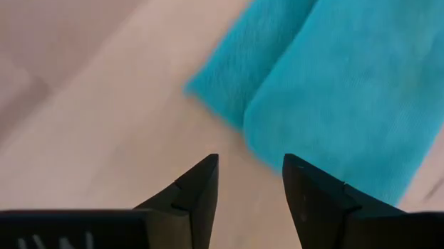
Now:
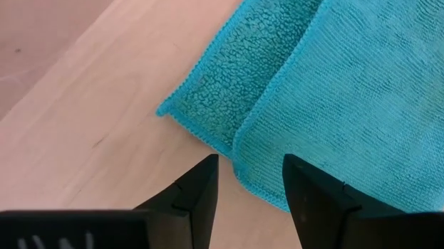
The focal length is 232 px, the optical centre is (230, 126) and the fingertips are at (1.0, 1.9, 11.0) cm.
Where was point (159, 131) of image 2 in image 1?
[184, 106]
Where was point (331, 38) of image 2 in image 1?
[325, 30]
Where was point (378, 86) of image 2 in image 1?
[363, 71]
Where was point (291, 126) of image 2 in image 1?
[291, 105]
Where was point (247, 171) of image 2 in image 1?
[256, 141]
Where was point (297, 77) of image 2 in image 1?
[296, 62]
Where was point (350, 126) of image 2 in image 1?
[339, 105]
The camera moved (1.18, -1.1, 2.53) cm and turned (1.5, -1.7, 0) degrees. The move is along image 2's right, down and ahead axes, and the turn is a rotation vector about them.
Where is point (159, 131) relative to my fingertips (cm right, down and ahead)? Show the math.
Same point in image 1: (184, 106)
Lens distortion: small
Corrected for the turn = (184, 106) rotated by (-1.5, 1.7, 0) degrees = (191, 112)
Disparity in x = 191 - 159 = 32 px
Pixels from centre = 191 - 230 = -39 px
Depth = (focal length * move right - pixels from centre * move ahead) / disparity = (232 * 1.18 - (-39) * 2.53) / 32 = (273.76 - (-98.67)) / 32 = 372.43 / 32 = 11.6 cm
Right of the camera = (x - centre x) * depth / focal length = (159 - 230) * 11.6 / 232 = -3.6 cm
Down from the camera = (y - centre y) * depth / focal length = (131 - 126) * 11.6 / 232 = 0.2 cm
From the fingertips = (right, down, depth) - fingertips = (-3.6, 0.2, 11.6) - (1.0, 1.9, 11.0) = (-4.6, -1.7, 0.6) cm
Would closing now pinch that exact spot? maybe
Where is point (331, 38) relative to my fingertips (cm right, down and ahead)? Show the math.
Same point in image 1: (325, 30)
Lens distortion: small
Corrected for the turn = (325, 30) rotated by (-1.5, 1.7, 0) degrees = (332, 36)
Disparity in y = 36 - 38 = -2 px, too small to triangulate
Depth ~ 12.6 cm
Right of the camera ~ 5.6 cm
Down from the camera ~ -4.9 cm
From the fingertips = (right, down, depth) - fingertips = (5.6, -4.9, 12.6) - (1.0, 1.9, 11.0) = (4.6, -6.8, 1.6) cm
Would closing now pinch that exact spot? no
